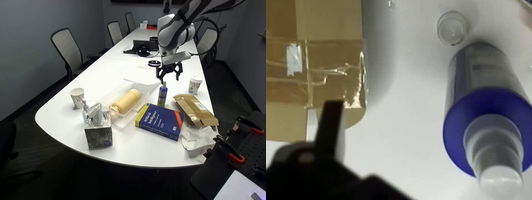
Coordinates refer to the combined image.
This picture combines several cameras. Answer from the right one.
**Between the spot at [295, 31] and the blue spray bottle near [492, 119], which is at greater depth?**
The spot at [295, 31].

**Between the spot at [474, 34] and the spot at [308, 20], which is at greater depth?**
The spot at [474, 34].

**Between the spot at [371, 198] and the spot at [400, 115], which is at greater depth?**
The spot at [400, 115].

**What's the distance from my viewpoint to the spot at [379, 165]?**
393 mm.

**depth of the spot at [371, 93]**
371 mm.

